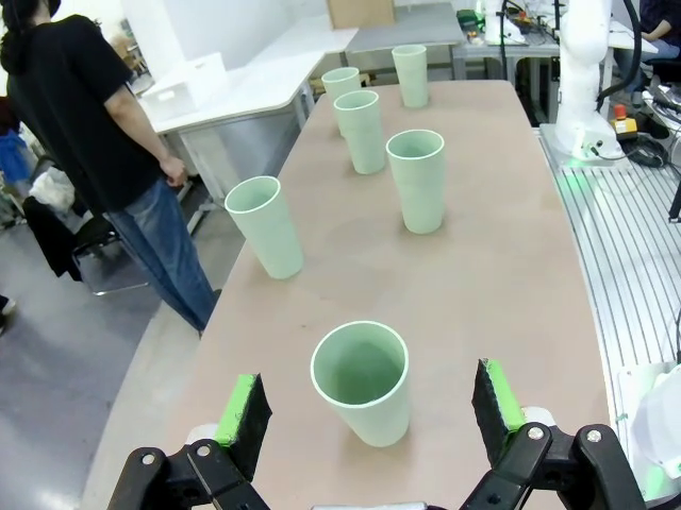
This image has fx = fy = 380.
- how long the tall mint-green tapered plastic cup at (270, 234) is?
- roughly 17.6 centimeters
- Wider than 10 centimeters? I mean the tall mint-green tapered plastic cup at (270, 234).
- nope
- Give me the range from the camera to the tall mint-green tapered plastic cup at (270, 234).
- roughly 57.0 centimeters
